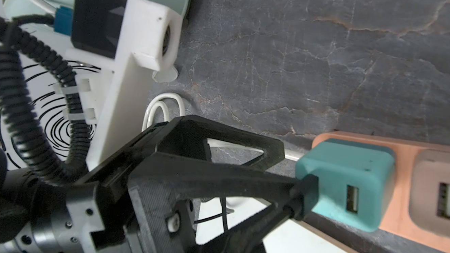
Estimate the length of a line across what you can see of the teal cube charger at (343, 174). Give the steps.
True size ~ 4.1 cm
Opposite edges: (332, 219), (351, 142)
Apparent size = sqrt((351 - 332)**2 + (219 - 142)**2) = 79 px
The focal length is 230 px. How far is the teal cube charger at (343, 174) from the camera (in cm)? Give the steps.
Distance = focal length * true size / apparent size = 230 * 4.1 / 79 = 11.9 cm
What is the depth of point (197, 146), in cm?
17.1
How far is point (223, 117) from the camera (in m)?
0.263
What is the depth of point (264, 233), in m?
0.112
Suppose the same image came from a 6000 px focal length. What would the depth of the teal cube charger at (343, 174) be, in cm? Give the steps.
Distance = focal length * true size / apparent size = 6000 * 4.1 / 79 = 311.4 cm
